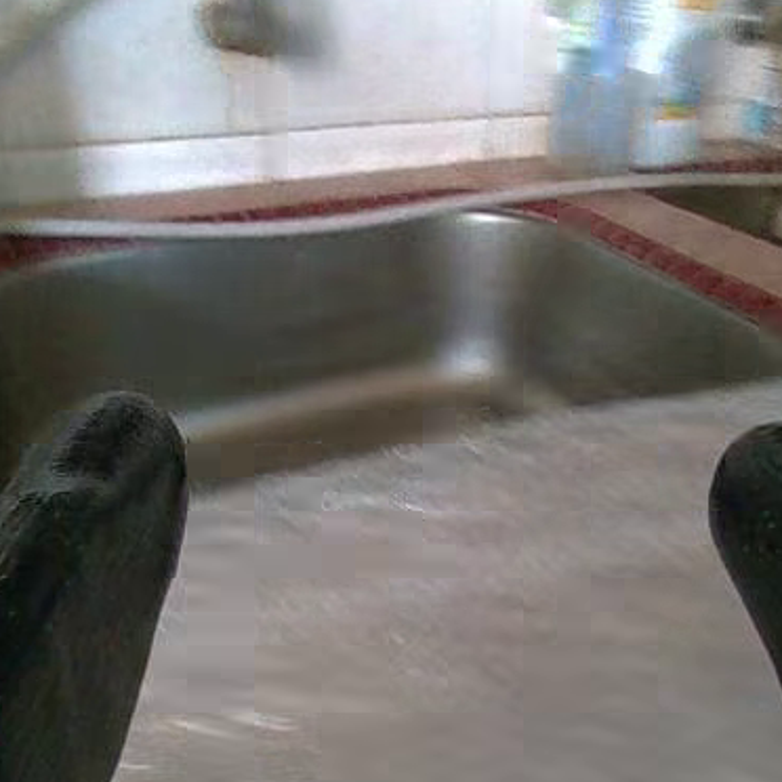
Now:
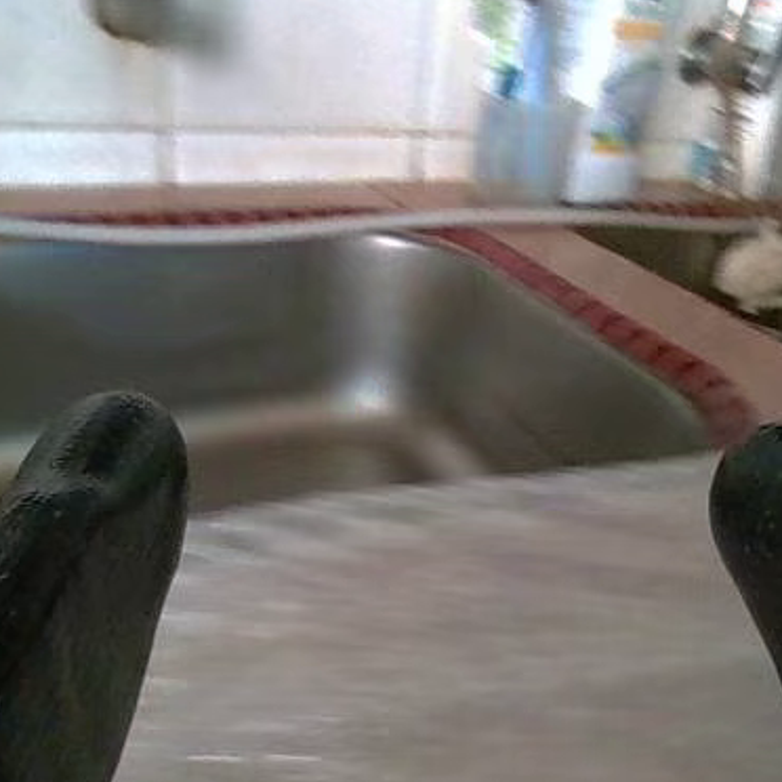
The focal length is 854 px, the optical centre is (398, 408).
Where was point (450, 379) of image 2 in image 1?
[543, 338]
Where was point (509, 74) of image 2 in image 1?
[580, 54]
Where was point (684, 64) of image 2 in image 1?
[736, 27]
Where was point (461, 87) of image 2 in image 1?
[536, 70]
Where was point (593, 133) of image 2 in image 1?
[659, 101]
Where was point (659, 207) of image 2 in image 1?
[723, 165]
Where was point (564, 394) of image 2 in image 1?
[655, 342]
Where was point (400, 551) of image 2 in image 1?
[573, 459]
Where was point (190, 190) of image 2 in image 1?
[298, 184]
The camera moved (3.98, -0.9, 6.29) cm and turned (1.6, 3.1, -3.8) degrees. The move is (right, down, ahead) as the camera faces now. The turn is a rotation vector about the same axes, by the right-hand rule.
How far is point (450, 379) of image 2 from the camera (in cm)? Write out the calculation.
In image 1: (543, 338)
Lens distortion: small
Without the rotation = (543, 338) rotated by (-1.6, -3.1, 3.8) degrees = (499, 371)
Disparity in x = 499 − 450 = 49 px
Pixels from centre = 499 − 398 = 101 px
Depth = (focal length × move right − pixels from centre × move ahead) / disparity = (854 × 3.98 − 101 × 6.29) / 49 = (3398.92 − 635.29) / 49 = 2763.63 / 49 = 56.4 cm
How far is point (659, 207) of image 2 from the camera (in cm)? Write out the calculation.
In image 1: (723, 165)
Lens distortion: small
Without the rotation = (723, 165) rotated by (-1.6, -3.1, 3.8) degrees = (683, 215)
Disparity in x = 683 − 659 = 24 px
Pixels from centre = 683 − 398 = 285 px
Depth = (focal length × move right − pixels from centre × move ahead) / disparity = (854 × 3.98 − 285 × 6.29) / 24 = (3398.92 − 1792.65) / 24 = 1606.27 / 24 = 66.9 cm
